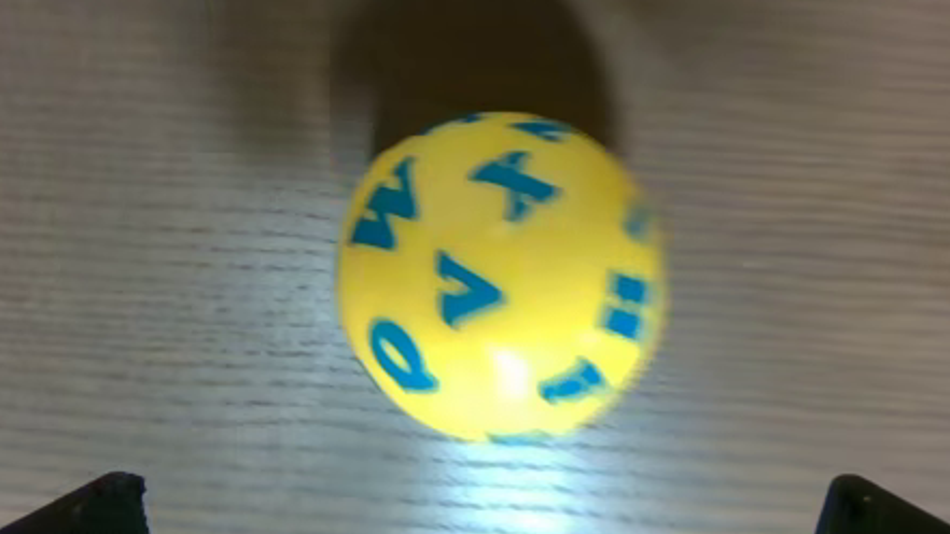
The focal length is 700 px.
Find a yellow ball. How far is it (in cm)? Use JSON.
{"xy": [503, 289], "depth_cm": 11.3}
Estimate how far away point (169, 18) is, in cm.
15.5
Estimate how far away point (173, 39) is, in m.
0.157
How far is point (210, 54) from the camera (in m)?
0.158
